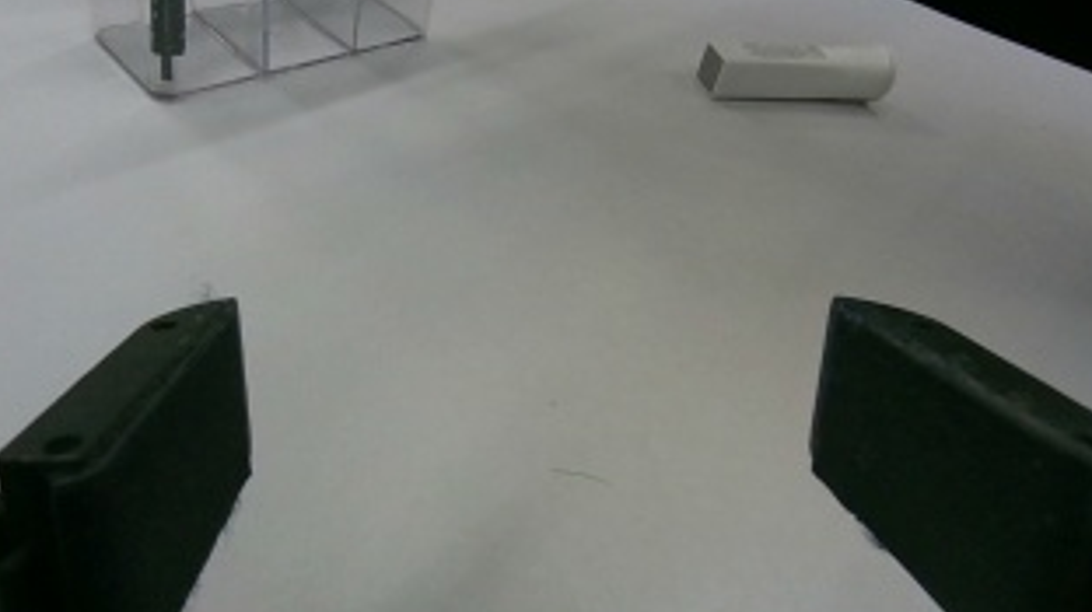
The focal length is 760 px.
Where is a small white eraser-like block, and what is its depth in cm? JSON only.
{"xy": [747, 68], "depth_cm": 33.3}
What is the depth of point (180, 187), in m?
0.237
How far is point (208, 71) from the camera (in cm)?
27.4
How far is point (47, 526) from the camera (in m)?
0.063
